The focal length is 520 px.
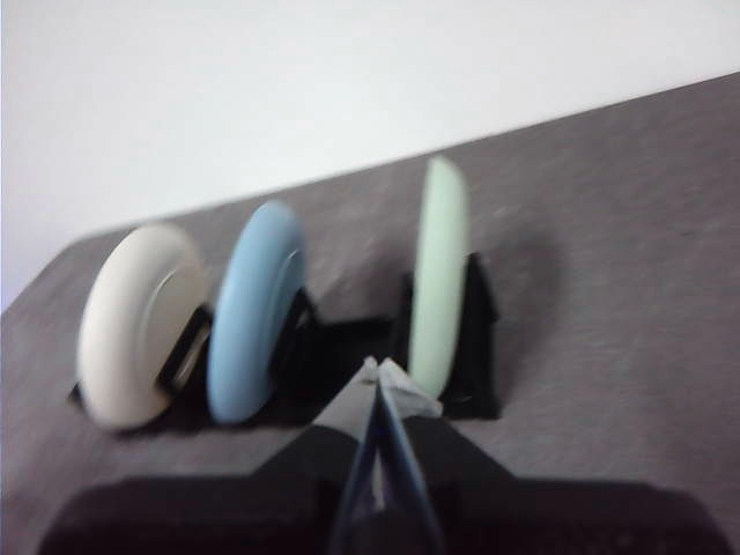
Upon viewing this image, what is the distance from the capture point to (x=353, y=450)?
87 mm

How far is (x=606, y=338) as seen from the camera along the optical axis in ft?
1.415

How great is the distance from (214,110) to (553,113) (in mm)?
500

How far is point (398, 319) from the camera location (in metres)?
0.445

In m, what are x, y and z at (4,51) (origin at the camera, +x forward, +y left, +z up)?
(0.793, 0.575, 0.345)

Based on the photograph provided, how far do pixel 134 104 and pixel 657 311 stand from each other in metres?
0.783

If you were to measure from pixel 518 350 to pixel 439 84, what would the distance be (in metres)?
0.426

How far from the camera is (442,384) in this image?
1.159 feet

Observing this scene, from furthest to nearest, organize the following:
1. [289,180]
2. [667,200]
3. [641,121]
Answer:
[289,180] > [641,121] > [667,200]

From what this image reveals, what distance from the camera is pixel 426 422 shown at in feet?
0.321

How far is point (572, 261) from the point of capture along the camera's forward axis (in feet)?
1.665

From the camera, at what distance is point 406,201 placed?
70.1 cm

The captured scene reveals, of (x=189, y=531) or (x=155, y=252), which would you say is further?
(x=155, y=252)

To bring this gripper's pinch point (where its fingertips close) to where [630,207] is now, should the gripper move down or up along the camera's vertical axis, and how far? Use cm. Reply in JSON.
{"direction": "up", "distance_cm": 9.6}

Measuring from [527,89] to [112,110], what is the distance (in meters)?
0.636

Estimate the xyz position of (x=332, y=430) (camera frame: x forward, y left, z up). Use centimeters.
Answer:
(9.4, 0.8, -2.8)

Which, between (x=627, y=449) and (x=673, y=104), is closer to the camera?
(x=627, y=449)

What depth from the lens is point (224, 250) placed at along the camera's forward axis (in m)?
0.782

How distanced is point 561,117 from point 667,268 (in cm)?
33.3

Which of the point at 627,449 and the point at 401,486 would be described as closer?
the point at 401,486

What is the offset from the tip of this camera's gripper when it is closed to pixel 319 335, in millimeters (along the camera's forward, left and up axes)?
(400, 61, -36)

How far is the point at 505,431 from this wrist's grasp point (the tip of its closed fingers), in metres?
0.301

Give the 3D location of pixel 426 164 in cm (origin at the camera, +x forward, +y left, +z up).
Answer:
(75.8, -6.8, 16.2)

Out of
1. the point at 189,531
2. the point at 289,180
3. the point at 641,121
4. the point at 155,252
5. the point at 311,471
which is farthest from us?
the point at 289,180

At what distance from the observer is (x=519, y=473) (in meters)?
0.375

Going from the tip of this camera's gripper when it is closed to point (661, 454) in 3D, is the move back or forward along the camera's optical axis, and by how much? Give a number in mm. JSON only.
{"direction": "forward", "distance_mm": 215}

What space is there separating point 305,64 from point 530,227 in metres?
0.397
